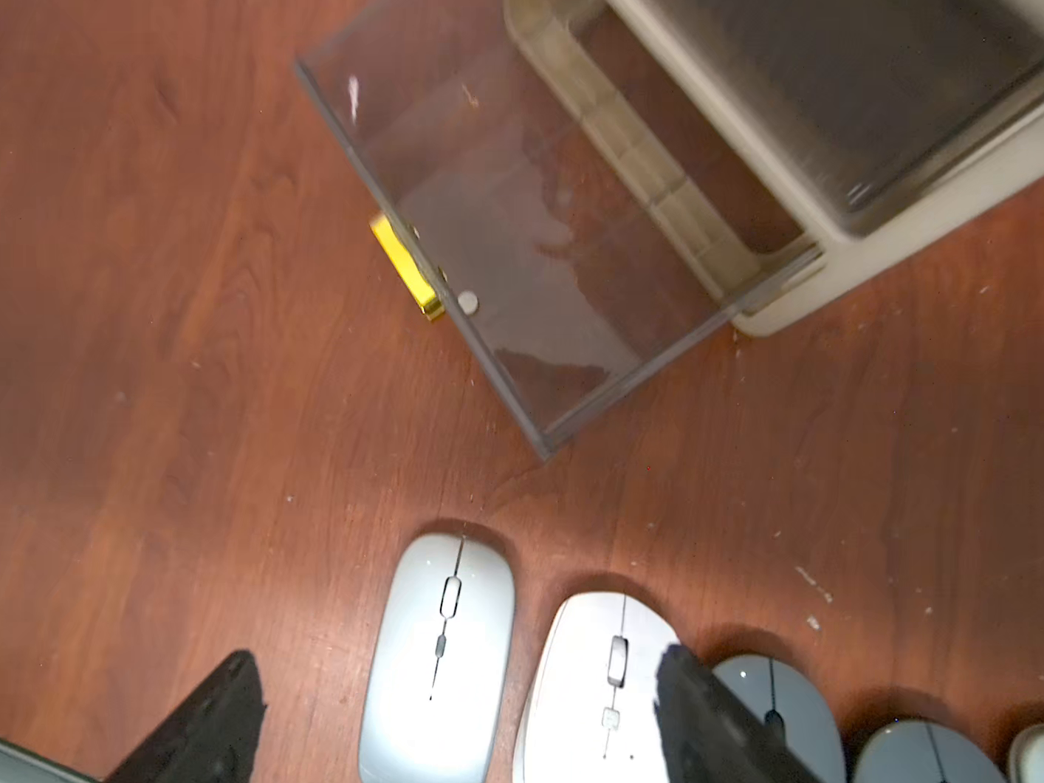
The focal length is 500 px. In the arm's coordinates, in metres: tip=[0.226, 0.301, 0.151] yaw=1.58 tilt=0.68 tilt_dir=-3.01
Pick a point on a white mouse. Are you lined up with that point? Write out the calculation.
White mouse: at (598, 705)
Going straight down, the gripper lands at: (498, 586)
Gap right in the picture ≈ 0.041 m
Gap up in the picture ≈ -0.042 m
Picture right, in the arm's axes = (cos(yaw), sin(yaw)) = (cos(1.58), sin(1.58)) = (-0.009, 1.000)
Picture up, in the arm's axes = (-sin(yaw), cos(yaw)) = (-1.000, -0.009)
Move = gap right × picture right + gap up × picture up = 0.041 × (-0.009, 1.000) + (-0.042) × (-1.000, -0.009) = (0.042, 0.041) m
Target = tip + move = (0.226, 0.301) + (0.042, 0.041) = (0.268, 0.342) m
Length of the move = √(0.042² + 0.041²) = 0.059 m
Lined up (within 0.02 m)? 0.059 ≥ 0.02, so no
